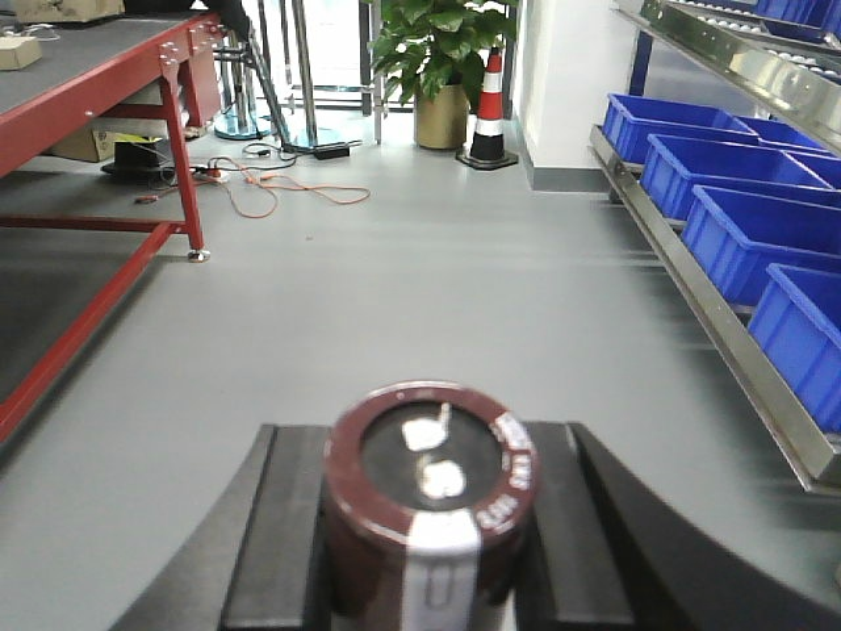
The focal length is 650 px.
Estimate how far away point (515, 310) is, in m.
2.116
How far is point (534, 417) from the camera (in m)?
1.708
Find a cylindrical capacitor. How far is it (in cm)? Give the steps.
Location: (430, 466)
Edges: (325, 506), (531, 506)
Apparent span = 531 - 325 = 206 px
Actual span: about 2.8 cm
Distance = focal length * actual span / apparent span = 650 * 2.8 / 206 = 8.8 cm
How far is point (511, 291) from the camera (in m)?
2.215
